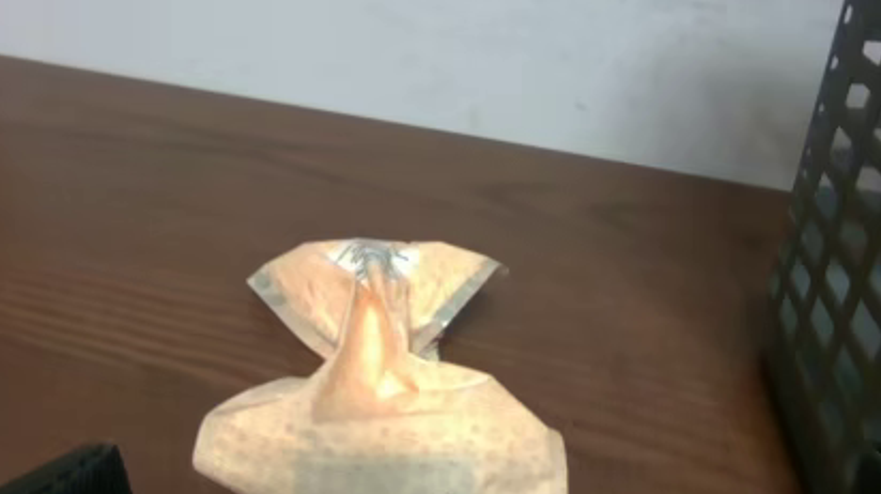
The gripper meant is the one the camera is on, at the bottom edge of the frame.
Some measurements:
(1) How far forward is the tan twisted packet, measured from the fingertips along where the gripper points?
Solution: Roughly 0.128 metres ahead of the tips.
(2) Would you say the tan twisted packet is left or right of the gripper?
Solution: Hmm, left.
